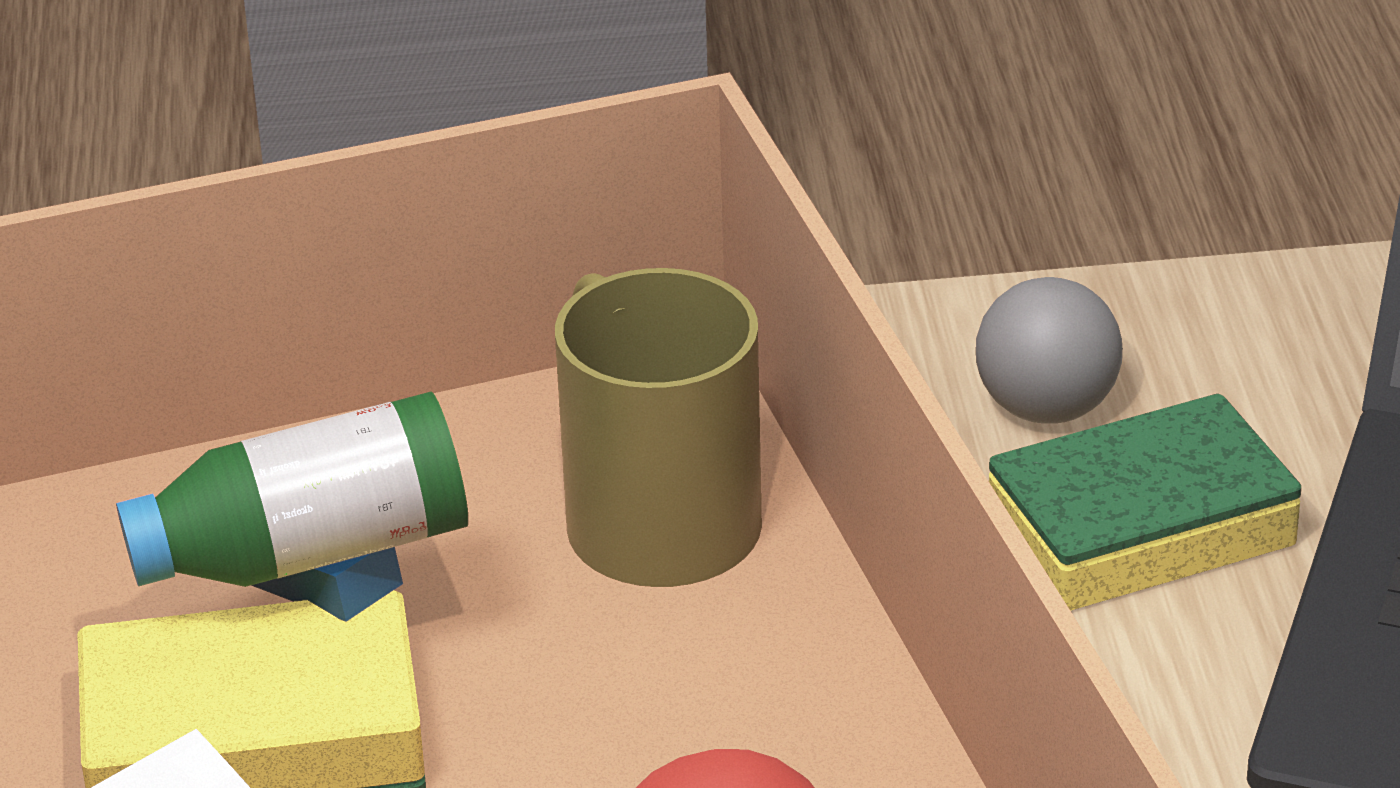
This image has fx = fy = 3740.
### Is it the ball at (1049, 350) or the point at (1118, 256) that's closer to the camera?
the ball at (1049, 350)

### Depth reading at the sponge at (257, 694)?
~1.29 m

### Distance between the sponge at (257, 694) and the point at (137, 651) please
~0.05 m

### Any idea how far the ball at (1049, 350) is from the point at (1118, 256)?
~1.26 m

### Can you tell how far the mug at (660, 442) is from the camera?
~1.34 m

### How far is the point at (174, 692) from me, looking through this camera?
~1.29 m

